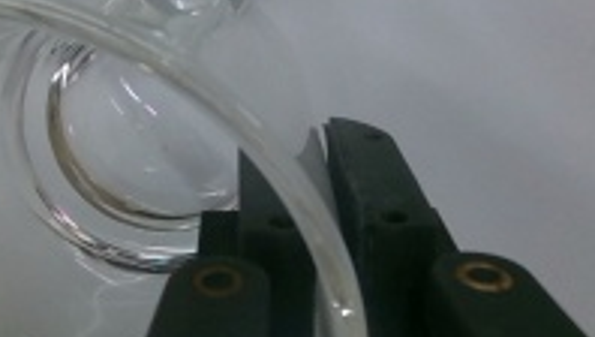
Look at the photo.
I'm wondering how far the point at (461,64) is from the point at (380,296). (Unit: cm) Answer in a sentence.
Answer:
The point at (380,296) and the point at (461,64) sit about 12.8 cm from each other.
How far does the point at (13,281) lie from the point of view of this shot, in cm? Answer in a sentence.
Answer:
From the viewpoint of this photo, the point at (13,281) is 14.7 cm away.
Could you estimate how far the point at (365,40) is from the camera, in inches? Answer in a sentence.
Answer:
The point at (365,40) lies at roughly 7.8 in from the camera.
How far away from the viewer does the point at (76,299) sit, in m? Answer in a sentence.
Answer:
The camera is separated from the point at (76,299) by 0.146 m.
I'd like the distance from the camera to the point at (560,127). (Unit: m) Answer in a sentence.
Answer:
The point at (560,127) is at a depth of 0.184 m.
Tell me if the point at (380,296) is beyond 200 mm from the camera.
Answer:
no
